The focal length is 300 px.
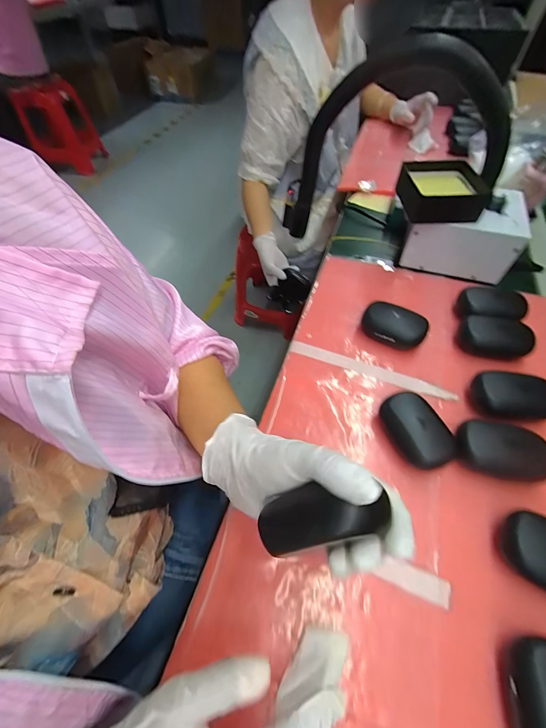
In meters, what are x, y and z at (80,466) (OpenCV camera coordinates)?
(-0.118, 0.063, 0.181)

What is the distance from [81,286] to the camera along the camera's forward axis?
0.566 ft

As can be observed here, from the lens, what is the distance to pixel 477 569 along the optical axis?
266 mm

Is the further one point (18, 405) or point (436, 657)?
point (436, 657)

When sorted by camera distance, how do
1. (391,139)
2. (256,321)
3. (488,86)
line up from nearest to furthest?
(488,86) → (391,139) → (256,321)

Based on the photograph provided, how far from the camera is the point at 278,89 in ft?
2.266

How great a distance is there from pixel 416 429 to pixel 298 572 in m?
0.178

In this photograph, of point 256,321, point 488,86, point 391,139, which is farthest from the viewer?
point 256,321

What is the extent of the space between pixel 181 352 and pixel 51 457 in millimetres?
153

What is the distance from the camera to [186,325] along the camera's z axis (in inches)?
12.30

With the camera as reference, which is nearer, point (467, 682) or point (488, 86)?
point (467, 682)

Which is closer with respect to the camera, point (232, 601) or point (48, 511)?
point (48, 511)

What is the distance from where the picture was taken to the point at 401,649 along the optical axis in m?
0.238

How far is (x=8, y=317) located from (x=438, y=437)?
35.1 centimetres

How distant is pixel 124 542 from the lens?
0.619 feet

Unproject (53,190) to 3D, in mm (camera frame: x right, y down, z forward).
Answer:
(-120, -95, 161)

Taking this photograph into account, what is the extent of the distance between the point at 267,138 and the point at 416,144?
39.9cm

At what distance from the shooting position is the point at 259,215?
2.636 ft

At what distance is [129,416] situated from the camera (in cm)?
20.8

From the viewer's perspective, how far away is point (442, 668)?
0.232 metres

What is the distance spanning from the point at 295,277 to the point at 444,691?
2.128 feet

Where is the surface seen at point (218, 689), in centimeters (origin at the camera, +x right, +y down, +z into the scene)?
(-3.3, 19.4, 17.5)

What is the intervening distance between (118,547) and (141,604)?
0.088m
